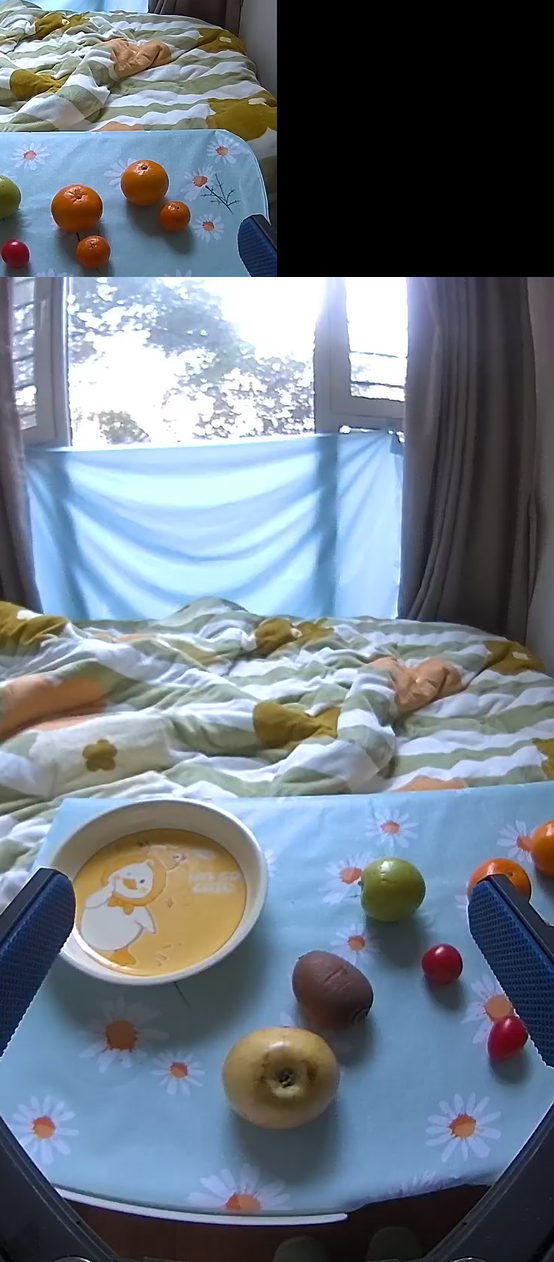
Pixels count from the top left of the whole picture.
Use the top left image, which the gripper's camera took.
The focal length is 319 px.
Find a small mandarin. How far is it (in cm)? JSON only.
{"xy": [93, 251], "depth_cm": 31.5}
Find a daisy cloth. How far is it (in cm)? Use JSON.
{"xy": [92, 158], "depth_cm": 45.7}
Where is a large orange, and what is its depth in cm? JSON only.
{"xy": [76, 208], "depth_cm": 34.0}
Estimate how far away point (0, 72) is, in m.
0.90
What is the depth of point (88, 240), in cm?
32.5
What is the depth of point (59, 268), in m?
0.33
